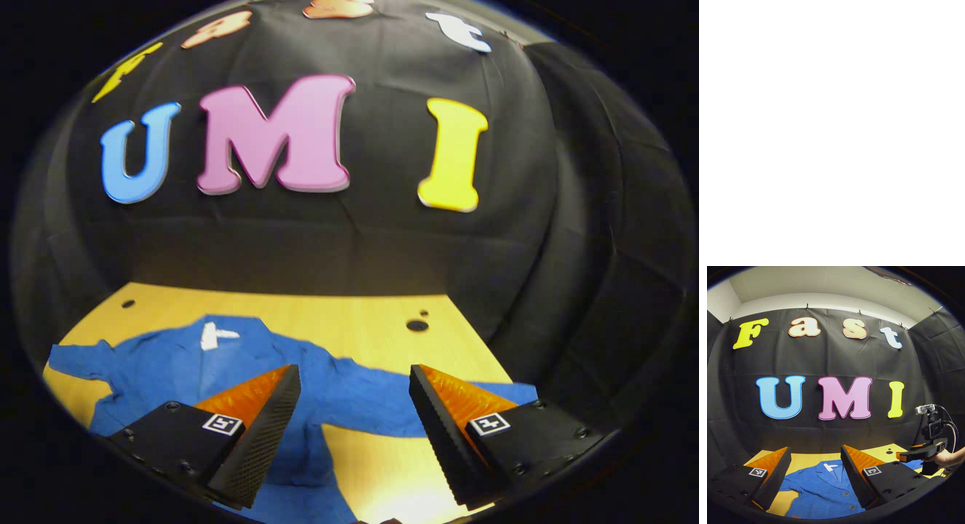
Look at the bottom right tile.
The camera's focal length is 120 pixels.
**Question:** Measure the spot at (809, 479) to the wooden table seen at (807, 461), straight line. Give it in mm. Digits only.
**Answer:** 222

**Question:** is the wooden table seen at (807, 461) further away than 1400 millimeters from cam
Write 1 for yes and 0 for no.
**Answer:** 0

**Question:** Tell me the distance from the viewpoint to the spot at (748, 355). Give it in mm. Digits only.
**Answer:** 602

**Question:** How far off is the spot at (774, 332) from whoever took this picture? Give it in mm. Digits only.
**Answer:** 626

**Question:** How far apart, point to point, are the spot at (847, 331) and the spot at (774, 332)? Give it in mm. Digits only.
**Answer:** 527

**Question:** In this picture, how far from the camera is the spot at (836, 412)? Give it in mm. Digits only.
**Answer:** 727

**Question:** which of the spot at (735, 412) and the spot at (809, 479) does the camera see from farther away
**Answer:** spot at (735, 412)

